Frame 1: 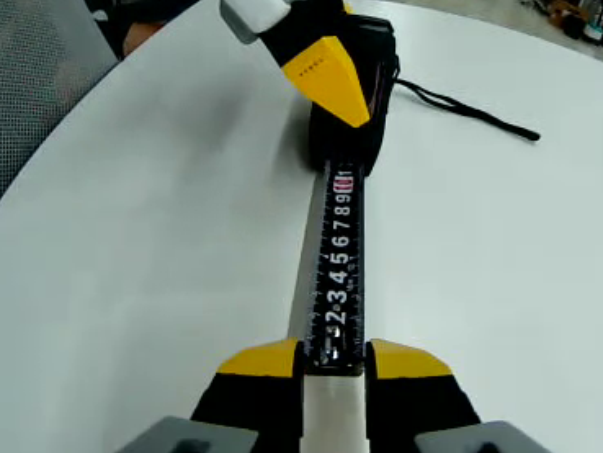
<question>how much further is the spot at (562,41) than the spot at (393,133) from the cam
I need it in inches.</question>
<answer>92.6 inches</answer>
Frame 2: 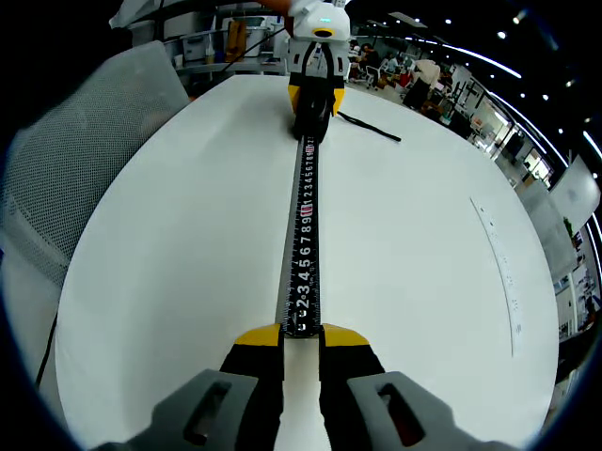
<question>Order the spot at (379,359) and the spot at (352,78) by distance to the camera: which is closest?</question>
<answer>the spot at (379,359)</answer>
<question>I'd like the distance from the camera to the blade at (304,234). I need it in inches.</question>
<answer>6.5 inches</answer>
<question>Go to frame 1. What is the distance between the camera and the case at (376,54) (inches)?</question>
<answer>6.7 inches</answer>
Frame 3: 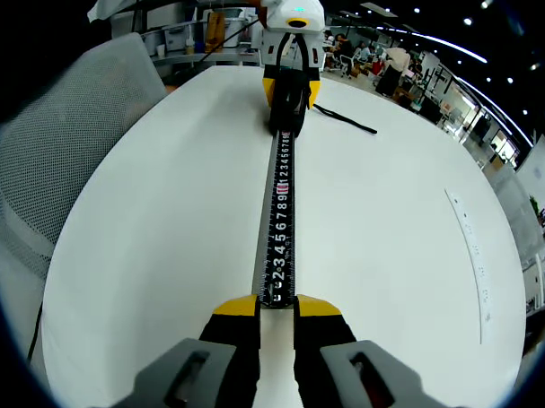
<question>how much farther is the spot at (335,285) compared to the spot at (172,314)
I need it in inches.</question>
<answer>1.2 inches</answer>
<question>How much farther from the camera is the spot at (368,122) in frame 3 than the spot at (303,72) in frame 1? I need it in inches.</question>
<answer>7.2 inches</answer>
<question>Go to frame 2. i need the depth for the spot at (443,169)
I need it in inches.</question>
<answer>12.2 inches</answer>
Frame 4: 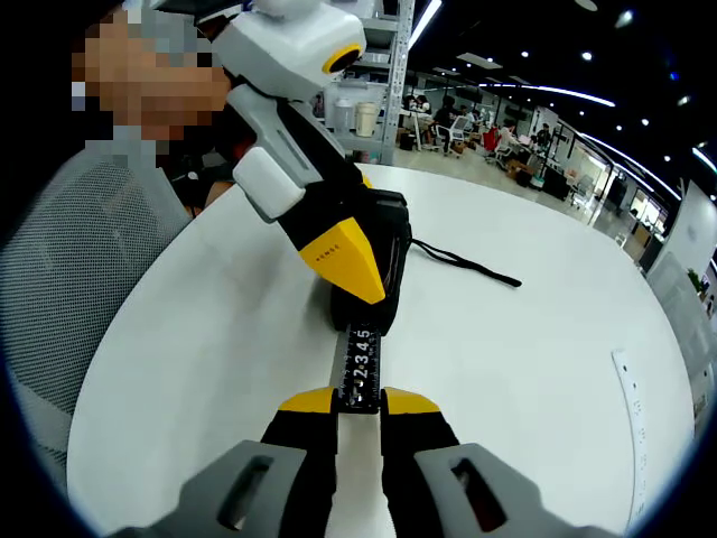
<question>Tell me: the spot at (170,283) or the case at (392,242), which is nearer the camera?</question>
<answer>the case at (392,242)</answer>
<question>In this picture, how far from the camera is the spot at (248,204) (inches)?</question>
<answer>12.3 inches</answer>
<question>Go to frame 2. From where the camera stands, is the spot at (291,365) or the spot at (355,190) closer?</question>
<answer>the spot at (291,365)</answer>
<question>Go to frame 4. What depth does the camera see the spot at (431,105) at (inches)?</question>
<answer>160.7 inches</answer>
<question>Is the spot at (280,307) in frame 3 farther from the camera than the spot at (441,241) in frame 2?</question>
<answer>no</answer>
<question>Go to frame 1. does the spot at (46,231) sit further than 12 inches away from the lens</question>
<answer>no</answer>
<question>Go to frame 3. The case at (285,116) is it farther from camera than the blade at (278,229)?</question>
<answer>yes</answer>
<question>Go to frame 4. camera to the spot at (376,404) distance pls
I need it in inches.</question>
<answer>4.4 inches</answer>
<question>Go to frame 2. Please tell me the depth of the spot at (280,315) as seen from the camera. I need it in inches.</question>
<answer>5.2 inches</answer>
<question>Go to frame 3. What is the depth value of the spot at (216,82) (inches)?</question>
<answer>14.6 inches</answer>
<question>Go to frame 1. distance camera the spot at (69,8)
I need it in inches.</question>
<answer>9.9 inches</answer>
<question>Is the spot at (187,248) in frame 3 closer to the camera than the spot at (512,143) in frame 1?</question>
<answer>yes</answer>
